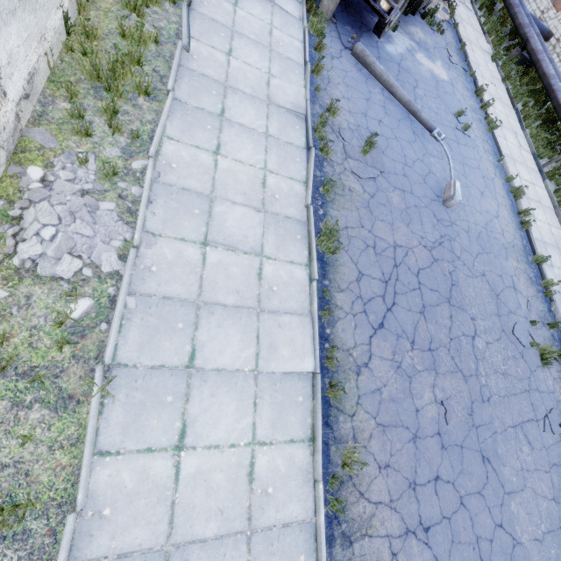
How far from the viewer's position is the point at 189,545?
3381 mm

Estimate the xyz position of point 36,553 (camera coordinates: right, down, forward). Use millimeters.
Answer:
(-2490, 2785, 2861)

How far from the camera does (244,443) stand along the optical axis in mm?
4000

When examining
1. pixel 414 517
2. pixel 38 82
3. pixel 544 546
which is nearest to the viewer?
pixel 38 82

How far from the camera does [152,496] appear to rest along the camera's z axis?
3387mm

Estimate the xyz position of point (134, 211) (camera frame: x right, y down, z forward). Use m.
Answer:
(-2.30, -1.09, 4.43)

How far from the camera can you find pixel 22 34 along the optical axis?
3744 millimetres

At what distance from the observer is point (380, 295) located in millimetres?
6047

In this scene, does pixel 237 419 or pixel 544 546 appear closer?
pixel 237 419

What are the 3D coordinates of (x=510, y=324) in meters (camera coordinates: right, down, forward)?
(6.34, 1.22, 7.73)

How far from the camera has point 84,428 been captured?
3.33 m

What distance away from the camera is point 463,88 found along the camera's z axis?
1210 centimetres

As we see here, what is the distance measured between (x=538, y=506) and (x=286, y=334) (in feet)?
22.1

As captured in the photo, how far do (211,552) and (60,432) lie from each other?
2334mm

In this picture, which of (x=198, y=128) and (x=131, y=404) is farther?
(x=198, y=128)

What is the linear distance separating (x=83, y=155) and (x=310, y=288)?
431cm

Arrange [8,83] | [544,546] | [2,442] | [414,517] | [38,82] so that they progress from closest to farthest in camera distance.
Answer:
1. [2,442]
2. [8,83]
3. [38,82]
4. [414,517]
5. [544,546]

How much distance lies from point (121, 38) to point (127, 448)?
6.61m

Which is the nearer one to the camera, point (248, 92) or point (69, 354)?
point (69, 354)

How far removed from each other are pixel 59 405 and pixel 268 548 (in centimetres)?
323

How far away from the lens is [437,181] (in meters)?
8.63

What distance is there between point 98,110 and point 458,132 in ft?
37.9

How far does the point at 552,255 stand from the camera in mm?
10320
